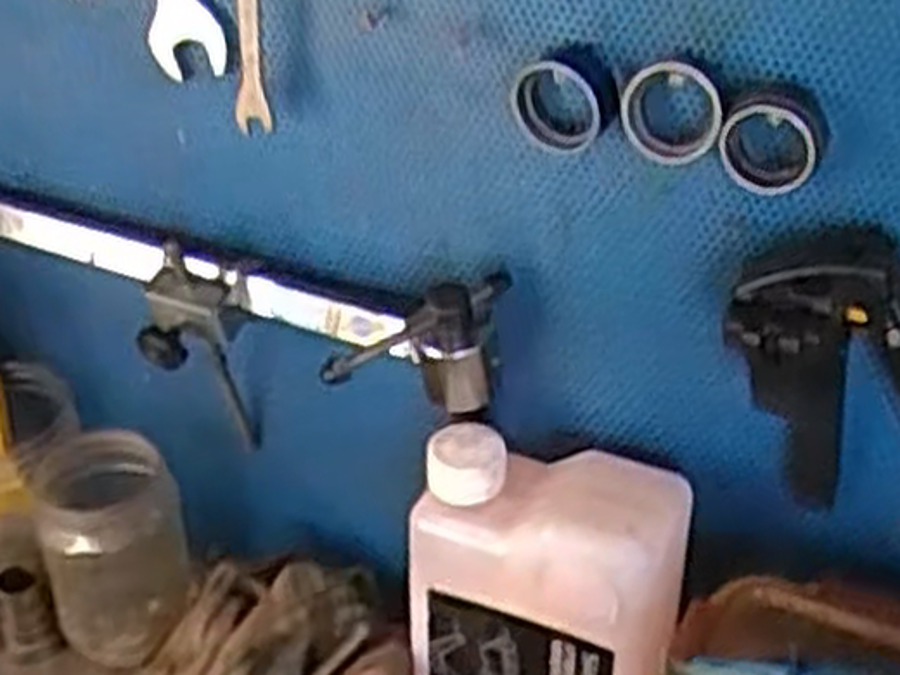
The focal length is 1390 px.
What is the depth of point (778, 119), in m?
0.533
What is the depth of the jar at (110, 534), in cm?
75.1
